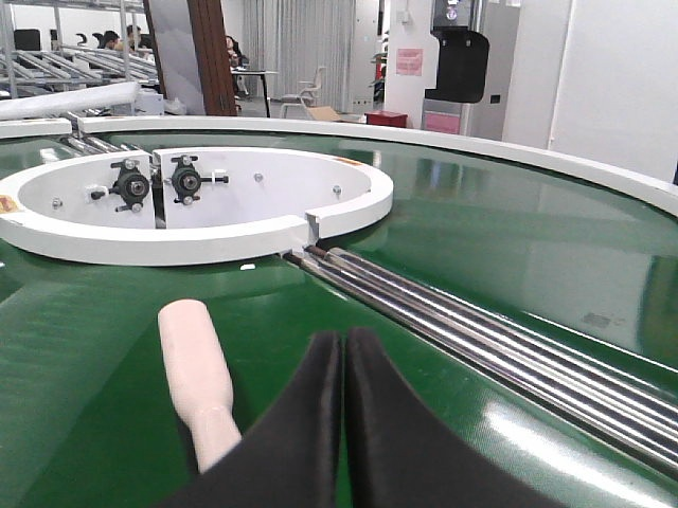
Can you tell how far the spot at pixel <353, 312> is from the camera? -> About 53.5 centimeters.
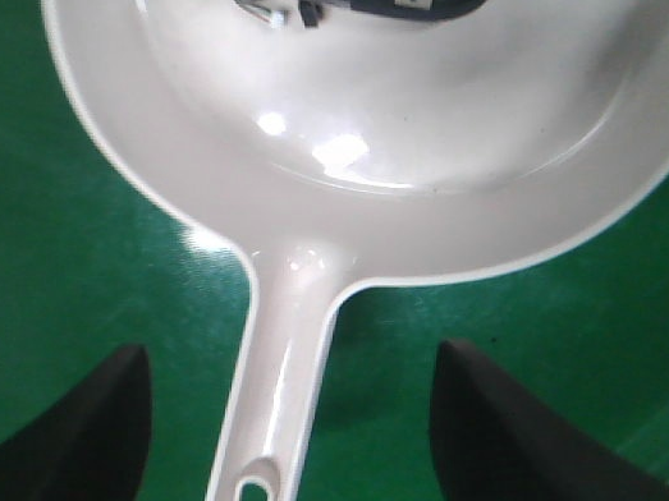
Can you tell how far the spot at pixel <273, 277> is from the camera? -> About 21.5 centimeters.
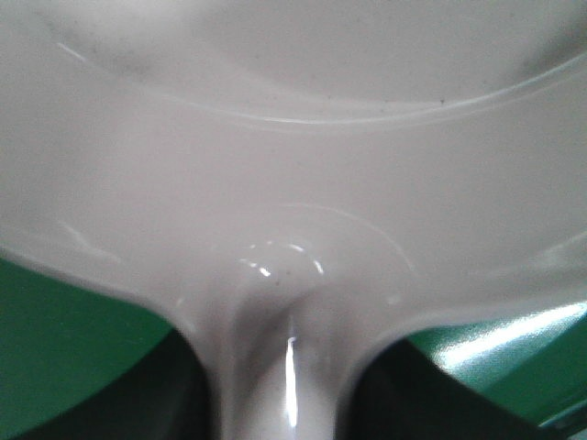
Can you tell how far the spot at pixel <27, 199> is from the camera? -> About 10.5 centimeters.
